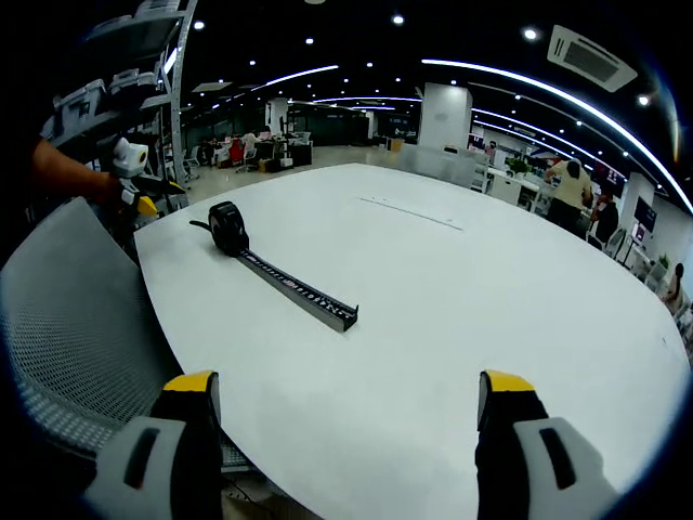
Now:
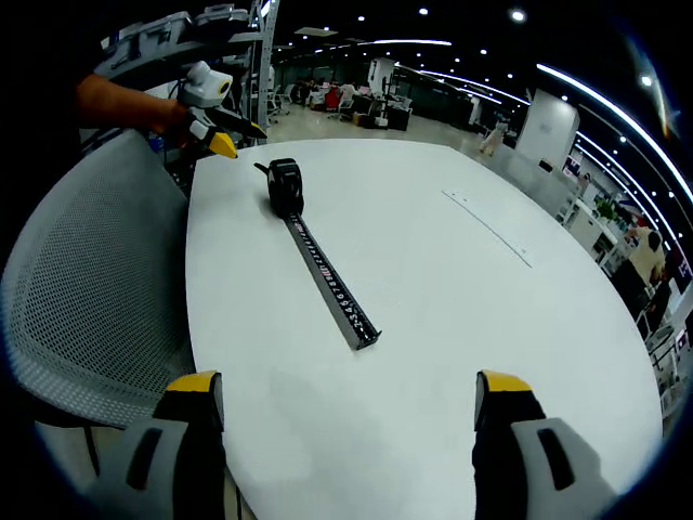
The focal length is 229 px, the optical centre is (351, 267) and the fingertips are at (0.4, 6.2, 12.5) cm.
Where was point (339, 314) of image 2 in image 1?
[315, 310]
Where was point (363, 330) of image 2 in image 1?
[342, 313]
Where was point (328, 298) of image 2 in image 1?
[300, 301]
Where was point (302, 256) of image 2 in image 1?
[263, 279]
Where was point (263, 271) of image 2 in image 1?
[233, 300]
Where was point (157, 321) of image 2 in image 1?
[145, 367]
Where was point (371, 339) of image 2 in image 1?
[352, 317]
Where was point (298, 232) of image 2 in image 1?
[252, 262]
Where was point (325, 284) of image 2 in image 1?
[293, 292]
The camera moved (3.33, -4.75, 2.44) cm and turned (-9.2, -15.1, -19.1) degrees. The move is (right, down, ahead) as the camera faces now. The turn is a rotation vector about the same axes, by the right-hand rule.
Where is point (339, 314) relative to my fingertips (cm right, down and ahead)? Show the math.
Match in image 1: (315, 310)
Lens distortion: small
With the camera's turn undone = (315, 310) rotated by (9.2, 15.1, 19.1) degrees = (369, 269)
Shift in y = 269 − 314 = -45 px
Pixels from centre = 269 − 267 = 2 px
Depth = (focal length × move down − pixels from centre × move ahead) ÷ shift = (229 × (-4.75) − 2 × 2.44) ÷ (-45) = (-1087.75 − 4.88) ÷ (-45) = -1092.63 ÷ (-45) = 24.3 cm
Right of the camera = (x − centre x) × depth ÷ focal length = (339 − 351) × 24.3 ÷ 229 = -1.3 cm
Down from the camera = (y − centre y) × depth ÷ focal length = (314 − 267) × 24.3 ÷ 229 = 5.0 cm
From the fingertips = (right, down, depth) − fingertips = (-1.3, 5.0, 24.3) − (0.4, 6.2, 12.5) = (-1.7, -1.2, 11.8) cm
Is that point where the fingertips would close? no
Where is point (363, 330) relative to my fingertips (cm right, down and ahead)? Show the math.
Match in image 1: (342, 313)
Lens distortion: small
With the camera's turn undone = (342, 313) rotated by (9.2, 15.1, 19.1) degrees = (393, 281)
Shift in y = 281 − 330 = -49 px
Pixels from centre = 281 − 267 = 14 px
Depth = (focal length × move down − pixels from centre × move ahead) ÷ shift = (229 × (-4.75) − 14 × 2.44) ÷ (-49) = (-1087.75 − 34.16) ÷ (-49) = -1121.91 ÷ (-49) = 22.9 cm
Right of the camera ≈ 1.2 cm
Down from the camera ≈ 6.5 cm
From the fingertips = (right, down, depth) − fingertips = (1.2, 6.5, 22.9) − (0.4, 6.2, 12.5) = (0.8, 0.3, 10.4) cm
Is that point where the fingertips would close? no
